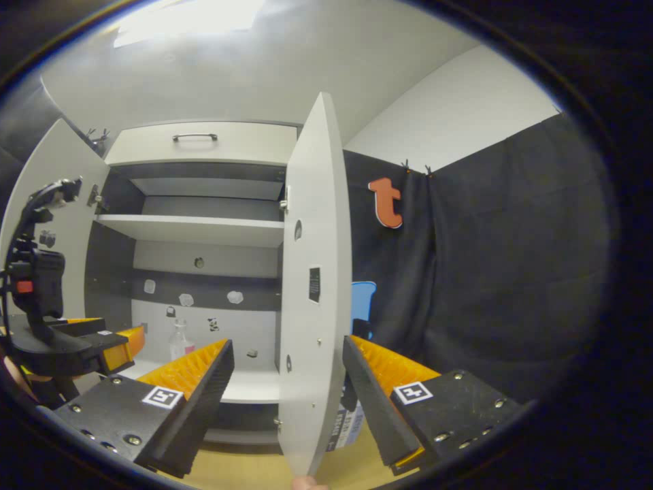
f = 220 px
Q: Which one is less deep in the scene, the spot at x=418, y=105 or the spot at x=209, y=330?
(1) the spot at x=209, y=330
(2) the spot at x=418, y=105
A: 1
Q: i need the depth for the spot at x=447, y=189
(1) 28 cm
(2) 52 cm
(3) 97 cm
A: 3
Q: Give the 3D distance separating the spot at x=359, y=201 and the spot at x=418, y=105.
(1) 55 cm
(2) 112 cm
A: 2
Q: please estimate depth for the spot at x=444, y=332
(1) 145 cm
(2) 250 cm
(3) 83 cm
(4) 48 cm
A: 3
